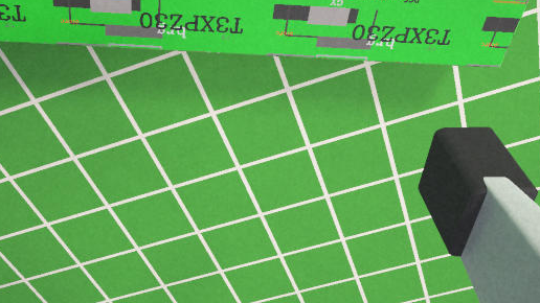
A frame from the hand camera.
Prompt: Does the surface at (71, 205) lie on the left-hand or right-hand side of the gripper? Tell me briefly.
Response: Hmm, left.

Prompt: Give the depth of the surface at (71, 205) relative to the camera. Report lengths in millimeters. Tell me briefly.
Response: The depth is 248 millimeters.

